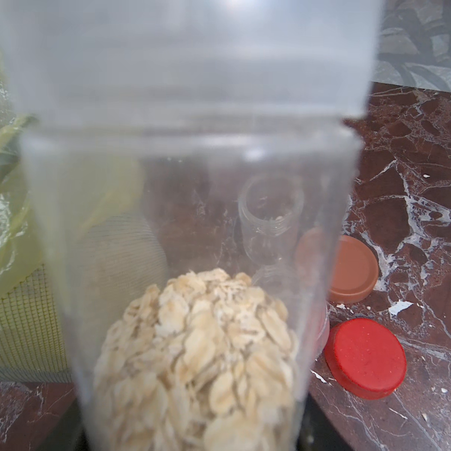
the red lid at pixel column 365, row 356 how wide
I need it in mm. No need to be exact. 72
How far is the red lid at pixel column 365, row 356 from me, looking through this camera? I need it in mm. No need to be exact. 255
